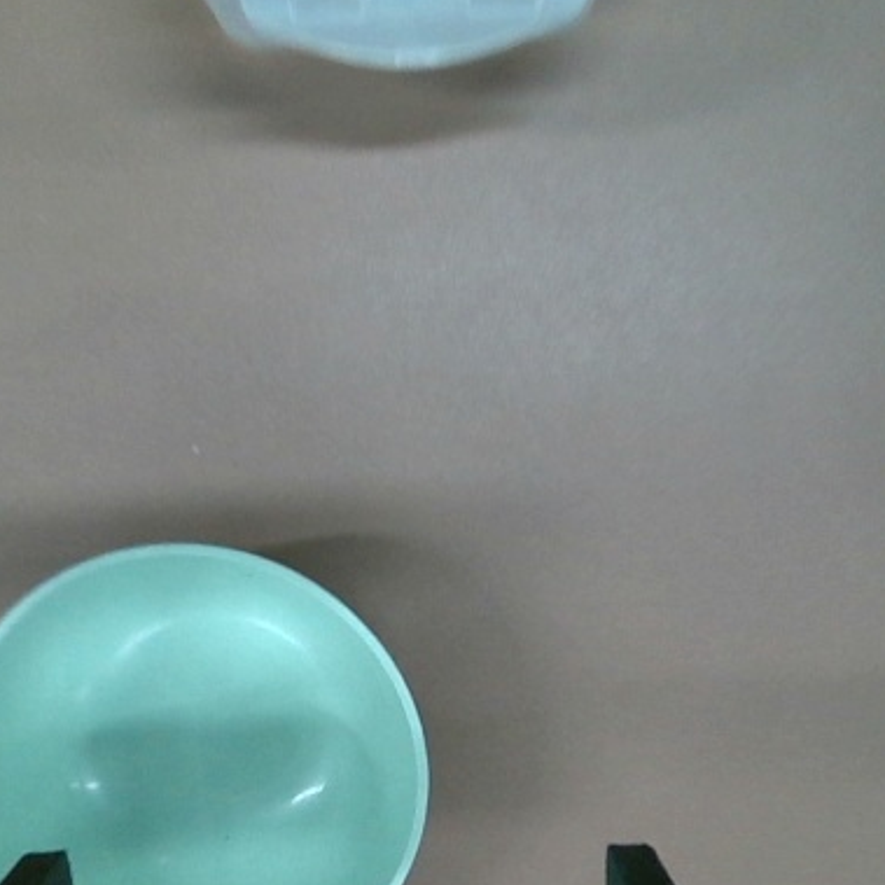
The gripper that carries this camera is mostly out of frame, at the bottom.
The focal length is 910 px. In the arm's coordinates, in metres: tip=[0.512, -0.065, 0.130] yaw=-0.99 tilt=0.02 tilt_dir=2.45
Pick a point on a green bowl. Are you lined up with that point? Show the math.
Green bowl: pixel (185, 767)
Where the gripper would land: (369, 683)
Gap right in the image ≈ -0.063 m
Gap up in the image ≈ -0.033 m
Image right, in the arm's axes = (cos(yaw), sin(yaw)) = (cos(-0.99), sin(-0.99)) = (0.549, -0.836)
Image up, in the arm's axes = (-sin(yaw), cos(yaw)) = (0.836, 0.549)
Move = gap right · image right + gap up · image up = -0.063 · (0.549, -0.836) + (-0.033) · (0.836, 0.549) = (-0.062, 0.035) m
Goal = tip + move = (0.512, -0.065) + (-0.062, 0.035) = (0.450, -0.030) m
Distance to move = √((-0.062)² + 0.035²) = 0.071 m
Lined up (within 0.02 m)? 0.071 ≥ 0.02, so no
